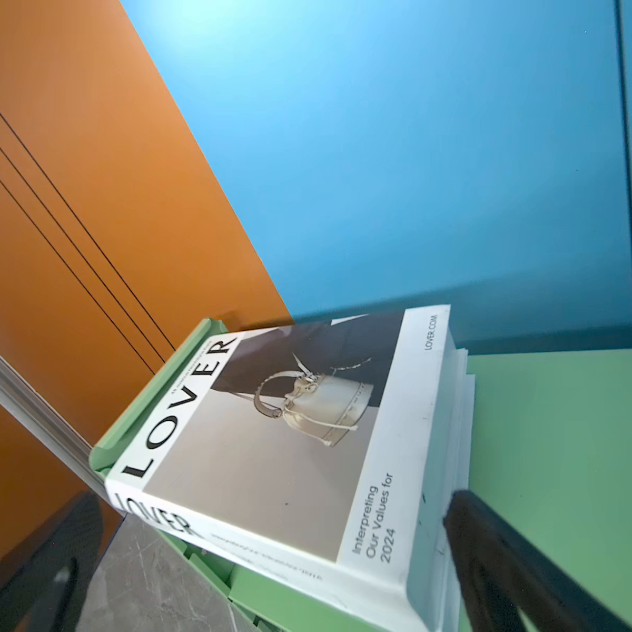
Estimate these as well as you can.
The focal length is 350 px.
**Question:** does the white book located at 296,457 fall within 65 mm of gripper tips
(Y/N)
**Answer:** N

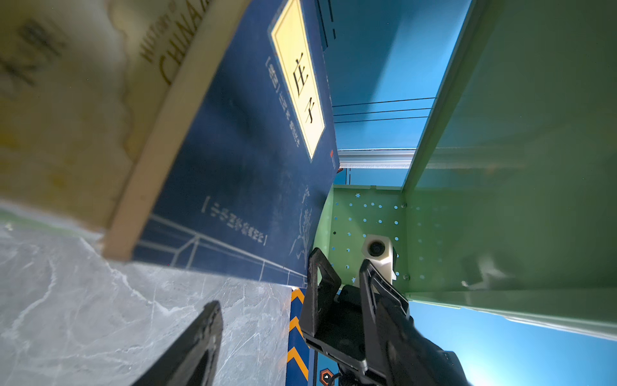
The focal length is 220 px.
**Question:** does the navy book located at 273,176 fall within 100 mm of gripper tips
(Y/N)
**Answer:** Y

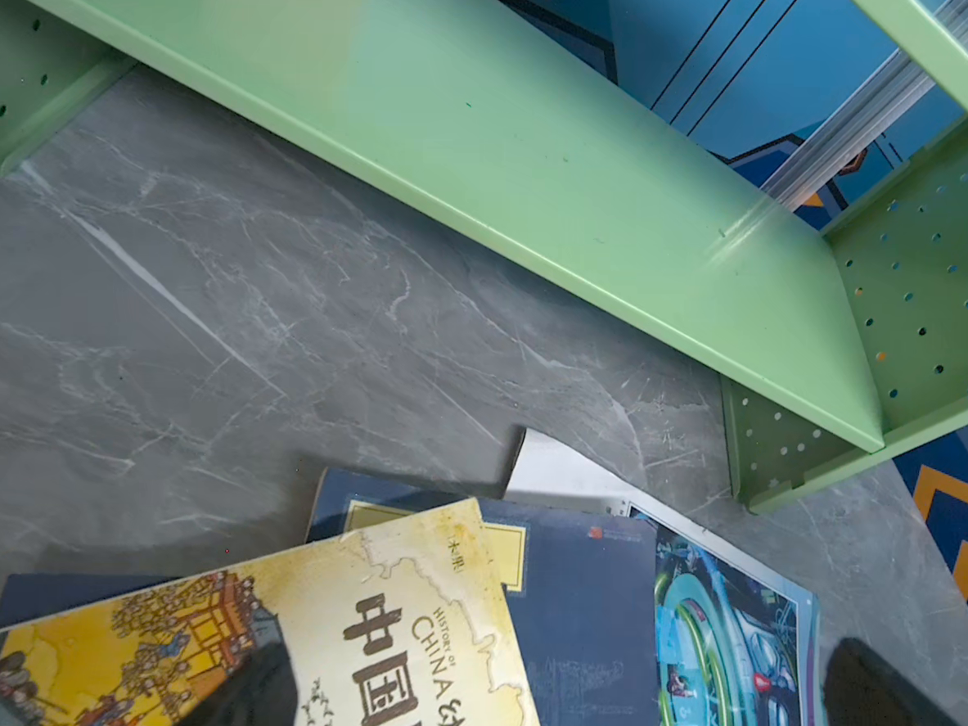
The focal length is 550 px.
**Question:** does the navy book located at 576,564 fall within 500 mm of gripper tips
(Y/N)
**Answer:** Y

